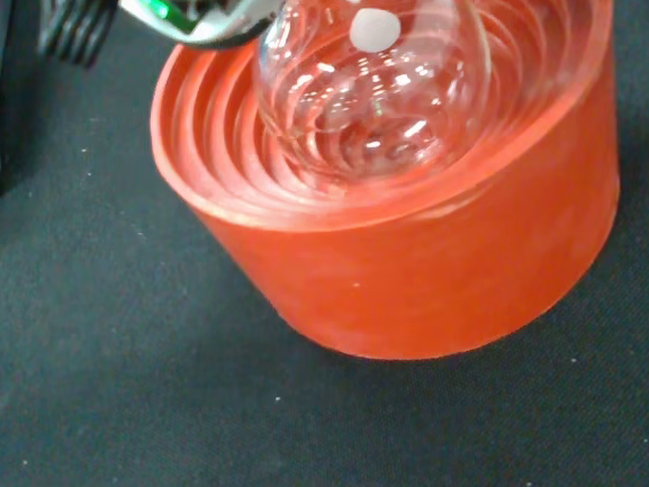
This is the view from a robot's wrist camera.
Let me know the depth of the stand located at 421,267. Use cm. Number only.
12.1

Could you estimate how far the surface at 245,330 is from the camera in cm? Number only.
16.9

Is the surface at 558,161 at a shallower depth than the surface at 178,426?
Yes

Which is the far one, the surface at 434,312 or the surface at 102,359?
surface at 102,359

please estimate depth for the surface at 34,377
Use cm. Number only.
18.4

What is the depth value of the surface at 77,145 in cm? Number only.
23.9

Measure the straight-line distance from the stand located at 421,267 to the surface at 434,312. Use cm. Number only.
1.6

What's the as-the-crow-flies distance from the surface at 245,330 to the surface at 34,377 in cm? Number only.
6.0

